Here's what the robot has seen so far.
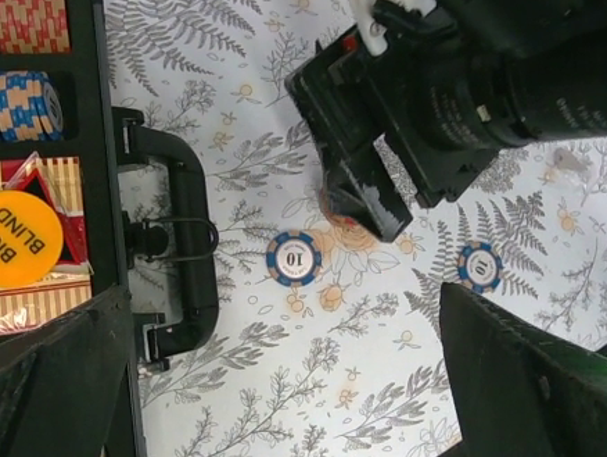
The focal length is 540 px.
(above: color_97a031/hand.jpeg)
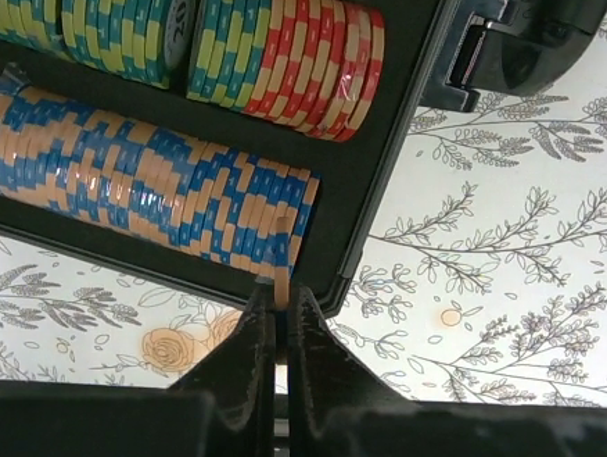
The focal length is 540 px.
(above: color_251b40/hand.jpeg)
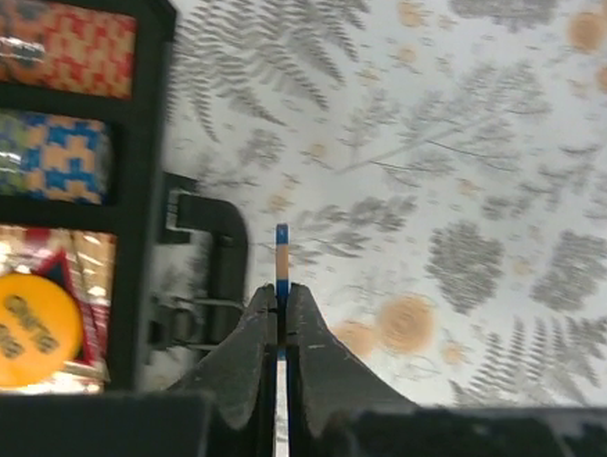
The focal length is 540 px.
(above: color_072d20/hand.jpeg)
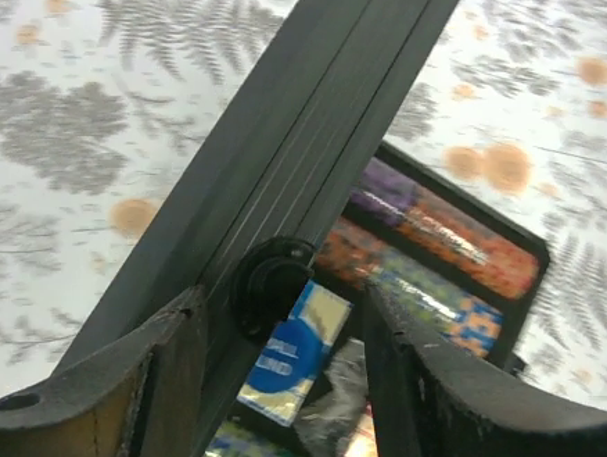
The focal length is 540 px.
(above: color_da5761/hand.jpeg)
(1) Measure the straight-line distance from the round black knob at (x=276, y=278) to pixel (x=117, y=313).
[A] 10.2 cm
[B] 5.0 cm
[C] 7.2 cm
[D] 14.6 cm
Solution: B
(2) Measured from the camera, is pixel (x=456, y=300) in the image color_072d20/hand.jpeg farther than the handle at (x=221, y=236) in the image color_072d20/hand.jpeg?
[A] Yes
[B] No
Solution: A
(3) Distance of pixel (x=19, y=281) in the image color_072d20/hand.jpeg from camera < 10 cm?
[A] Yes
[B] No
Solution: B
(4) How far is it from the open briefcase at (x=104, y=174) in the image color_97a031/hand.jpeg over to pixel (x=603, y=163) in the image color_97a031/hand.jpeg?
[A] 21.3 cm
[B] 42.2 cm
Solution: B
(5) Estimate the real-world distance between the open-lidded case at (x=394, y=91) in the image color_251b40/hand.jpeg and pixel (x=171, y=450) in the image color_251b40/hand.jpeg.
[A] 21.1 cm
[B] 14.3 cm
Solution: B
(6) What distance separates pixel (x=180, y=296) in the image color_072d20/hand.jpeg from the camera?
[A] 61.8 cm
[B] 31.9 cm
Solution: B
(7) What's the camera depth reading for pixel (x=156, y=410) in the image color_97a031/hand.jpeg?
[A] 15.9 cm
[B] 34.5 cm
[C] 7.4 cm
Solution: B
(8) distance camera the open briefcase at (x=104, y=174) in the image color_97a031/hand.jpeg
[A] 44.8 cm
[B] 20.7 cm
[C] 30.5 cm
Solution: C
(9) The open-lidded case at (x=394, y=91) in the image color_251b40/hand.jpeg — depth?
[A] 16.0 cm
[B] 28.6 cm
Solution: A
